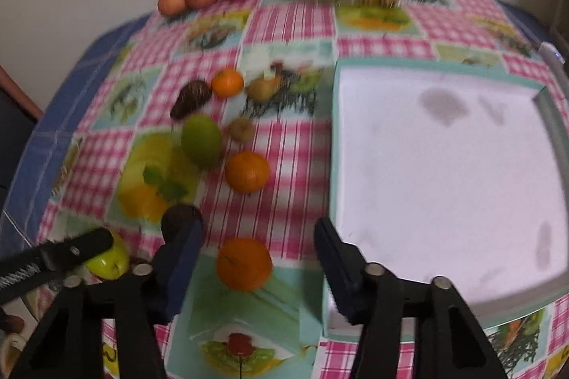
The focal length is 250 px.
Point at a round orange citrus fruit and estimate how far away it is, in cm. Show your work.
Pixel: (226, 83)
Opposite edges: (212, 90), (241, 75)
Size in the image = √((241 - 212)² + (90 - 75)²) = 33 px
Actual size ≈ 3.5 cm
Depth = focal length × actual size / size in the image = 250 × 3.5 / 33 = 26.5 cm
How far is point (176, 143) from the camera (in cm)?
25.8
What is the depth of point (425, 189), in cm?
16.0
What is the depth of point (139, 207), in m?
0.232
